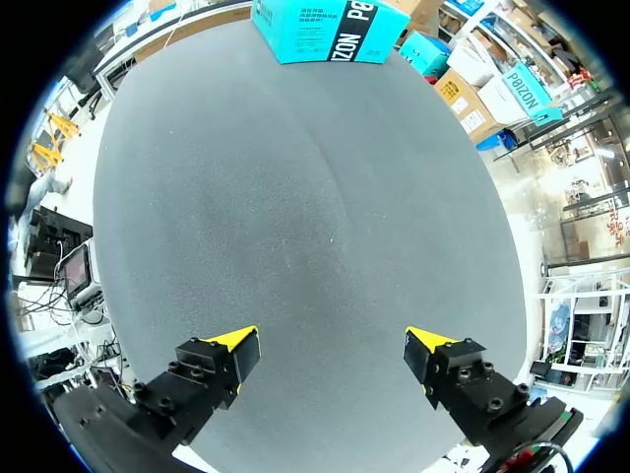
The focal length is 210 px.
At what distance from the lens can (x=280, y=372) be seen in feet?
0.627

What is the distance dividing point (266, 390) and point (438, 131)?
1.567 feet

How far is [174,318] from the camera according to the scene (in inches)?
6.75

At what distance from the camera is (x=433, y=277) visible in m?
0.249

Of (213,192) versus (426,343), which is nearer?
(426,343)

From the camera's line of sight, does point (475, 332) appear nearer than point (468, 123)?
Yes

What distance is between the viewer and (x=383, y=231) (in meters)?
0.238

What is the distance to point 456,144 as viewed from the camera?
1.003 feet

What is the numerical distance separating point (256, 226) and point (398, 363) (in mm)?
233

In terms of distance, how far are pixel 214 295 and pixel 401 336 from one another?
21.9cm

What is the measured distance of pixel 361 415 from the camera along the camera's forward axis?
0.203 meters

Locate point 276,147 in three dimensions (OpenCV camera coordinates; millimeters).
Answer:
(-62, -124, 221)

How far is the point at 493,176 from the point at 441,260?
80.30 inches

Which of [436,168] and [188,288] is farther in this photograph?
[436,168]

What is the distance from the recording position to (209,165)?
0.655 feet

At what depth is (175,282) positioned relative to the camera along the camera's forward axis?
6.97 inches

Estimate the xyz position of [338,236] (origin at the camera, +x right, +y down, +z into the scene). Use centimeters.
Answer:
(1.1, -1.5, 22.4)
